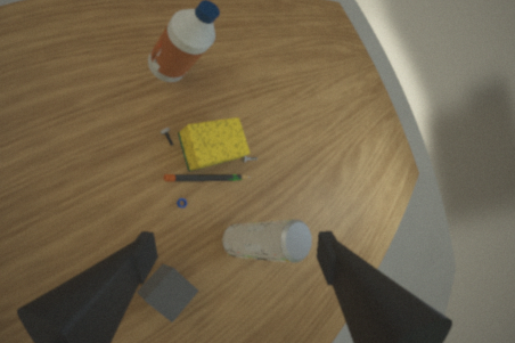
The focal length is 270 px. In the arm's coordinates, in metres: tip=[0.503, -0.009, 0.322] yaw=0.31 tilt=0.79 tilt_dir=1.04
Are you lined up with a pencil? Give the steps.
Pencil: at (204, 177)
Where the gripper would land if lowered vertically: (137, 235)
Error right in the picture: about 0.092 m
Error up in the picture: about 0.090 m
Picture right, in the arm's axes = (cos(yaw), sin(yaw)) = (cos(0.31), sin(0.31)) = (0.952, 0.305)
Picture up, in the arm's axes = (-sin(yaw), cos(yaw)) = (-0.305, 0.952)
Move = error right * picture right + error up * picture up = 0.092 * (0.952, 0.305) + 0.090 * (-0.305, 0.952) = (0.060, 0.114) m
New position = tip + move = (0.503, -0.009) + (0.060, 0.114) = (0.563, 0.105) m
Distance to move = sqrt(0.060^2 + 0.114^2) = 0.129 m
Lined up (within 0.02 m)? 0.129 >= 0.02, so no
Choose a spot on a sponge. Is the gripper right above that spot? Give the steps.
Sponge: at (212, 143)
Where the gripper would land if lowered vertically: (137, 235)
Error right in the picture: about 0.088 m
Error up in the picture: about 0.134 m
Picture right, in the arm's axes = (cos(yaw), sin(yaw)) = (cos(0.31), sin(0.31)) = (0.952, 0.305)
Picture up, in the arm's axes = (-sin(yaw), cos(yaw)) = (-0.305, 0.952)
Move = error right * picture right + error up * picture up = 0.088 * (0.952, 0.305) + 0.134 * (-0.305, 0.952) = (0.043, 0.154) m
New position = tip + move = (0.503, -0.009) + (0.043, 0.154) = (0.546, 0.145) m
Distance to move = sqrt(0.043^2 + 0.154^2) = 0.160 m
Lined up (within 0.02 m)? 0.160 >= 0.02, so no
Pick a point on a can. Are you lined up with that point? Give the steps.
Can: at (269, 241)
Where the gripper would land if lowered vertically: (137, 235)
Error right in the picture: about 0.127 m
Error up in the picture: about -0.002 m
Picture right, in the arm's axes = (cos(yaw), sin(yaw)) = (cos(0.31), sin(0.31)) = (0.952, 0.305)
Picture up, in the arm's axes = (-sin(yaw), cos(yaw)) = (-0.305, 0.952)
Move = error right * picture right + error up * picture up = 0.127 * (0.952, 0.305) + (-0.002) * (-0.305, 0.952) = (0.122, 0.037) m
New position = tip + move = (0.503, -0.009) + (0.122, 0.037) = (0.625, 0.028) m
Distance to move = sqrt(0.122^2 + 0.037^2) = 0.127 m
Lined up (within 0.02 m)? 0.127 >= 0.02, so no
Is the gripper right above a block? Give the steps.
Block: at (168, 292)
Where the gripper would land if lowered vertically: (137, 235)
Error right in the picture: about 0.027 m
Error up in the picture: about -0.067 m
Picture right, in the arm's axes = (cos(yaw), sin(yaw)) = (cos(0.31), sin(0.31)) = (0.952, 0.305)
Picture up, in the arm's axes = (-sin(yaw), cos(yaw)) = (-0.305, 0.952)
Move = error right * picture right + error up * picture up = 0.027 * (0.952, 0.305) + (-0.067) * (-0.305, 0.952) = (0.046, -0.056) m
New position = tip + move = (0.503, -0.009) + (0.046, -0.056) = (0.549, -0.065) m
Distance to move = sqrt(0.046^2 + (-0.056)^2) = 0.072 m
Lined up (within 0.02 m)? 0.072 >= 0.02, so no
